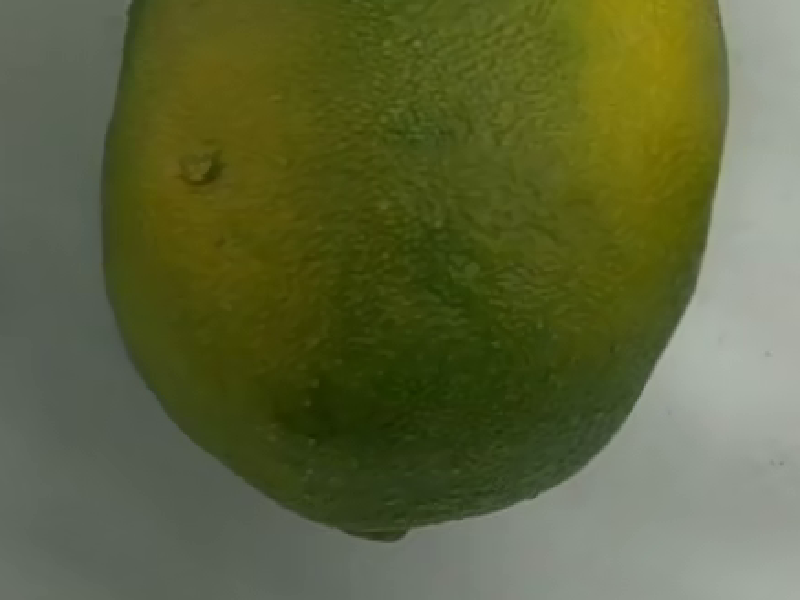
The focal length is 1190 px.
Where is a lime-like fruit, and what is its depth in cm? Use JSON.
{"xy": [414, 110], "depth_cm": 9.5}
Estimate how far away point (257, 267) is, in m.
0.100
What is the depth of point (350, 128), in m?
0.096
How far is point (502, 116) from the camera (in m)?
0.096
